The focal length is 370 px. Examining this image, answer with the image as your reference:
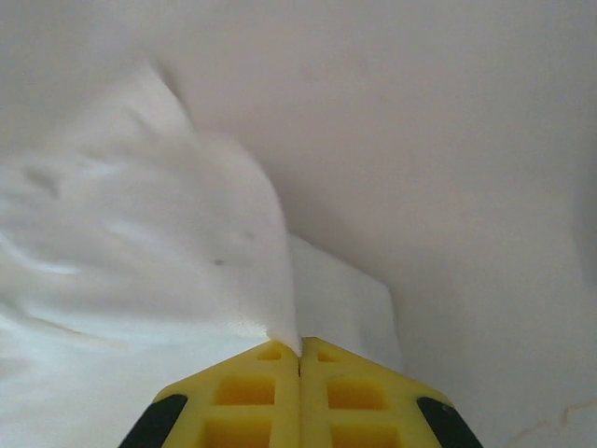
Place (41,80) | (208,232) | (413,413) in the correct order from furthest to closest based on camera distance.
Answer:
(41,80), (208,232), (413,413)

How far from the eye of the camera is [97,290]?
275 mm

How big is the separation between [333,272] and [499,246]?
100 millimetres

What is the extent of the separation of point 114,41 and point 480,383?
39.5 cm

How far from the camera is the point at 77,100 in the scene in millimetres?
338

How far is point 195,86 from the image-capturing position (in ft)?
0.973

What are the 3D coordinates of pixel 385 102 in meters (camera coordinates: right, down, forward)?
(0.060, -0.082, 0.245)

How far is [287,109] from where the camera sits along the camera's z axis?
268 mm

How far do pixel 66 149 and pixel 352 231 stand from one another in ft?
0.877

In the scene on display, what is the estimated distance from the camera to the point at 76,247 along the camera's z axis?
11.45 inches

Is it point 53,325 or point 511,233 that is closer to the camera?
point 511,233

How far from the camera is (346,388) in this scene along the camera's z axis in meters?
0.073

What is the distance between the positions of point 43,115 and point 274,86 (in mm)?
241

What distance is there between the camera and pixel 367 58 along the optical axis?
0.253m

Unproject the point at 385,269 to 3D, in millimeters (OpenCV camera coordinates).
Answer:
(56, 29, 232)

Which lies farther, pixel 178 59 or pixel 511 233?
pixel 178 59

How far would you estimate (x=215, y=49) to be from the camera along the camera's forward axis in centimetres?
29.5

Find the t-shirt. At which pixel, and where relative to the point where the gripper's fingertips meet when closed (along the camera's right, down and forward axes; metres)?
(140, 261), offset (-0.118, -0.006, 0.178)
